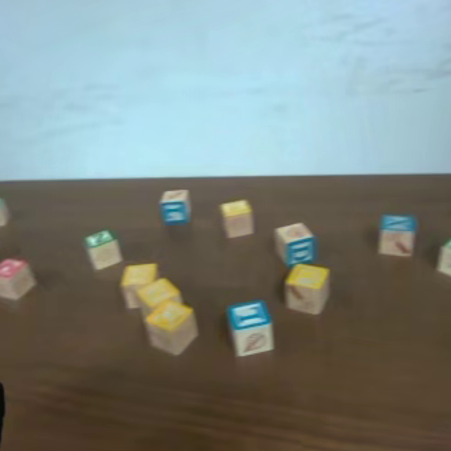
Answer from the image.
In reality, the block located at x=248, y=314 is 32 millimetres wide.
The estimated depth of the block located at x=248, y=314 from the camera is 372 millimetres.
